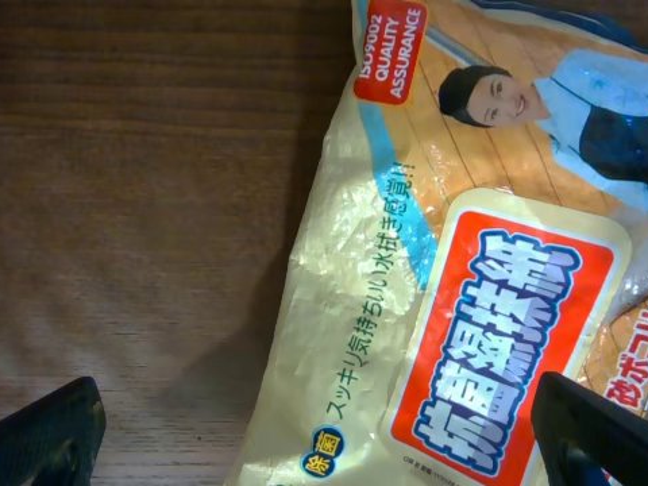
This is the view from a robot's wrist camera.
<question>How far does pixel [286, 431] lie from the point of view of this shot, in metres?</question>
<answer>0.156 metres, roughly.</answer>
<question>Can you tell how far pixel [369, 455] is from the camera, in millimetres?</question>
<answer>Approximately 153 millimetres.</answer>
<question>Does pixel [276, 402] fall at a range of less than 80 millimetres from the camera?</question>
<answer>no</answer>
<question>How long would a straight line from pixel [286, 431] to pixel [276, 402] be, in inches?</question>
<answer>About 0.4 inches, straight-line.</answer>
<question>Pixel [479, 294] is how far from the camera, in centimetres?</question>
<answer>13.8 centimetres, roughly.</answer>
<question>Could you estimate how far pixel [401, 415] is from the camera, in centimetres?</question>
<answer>Roughly 15.2 centimetres.</answer>
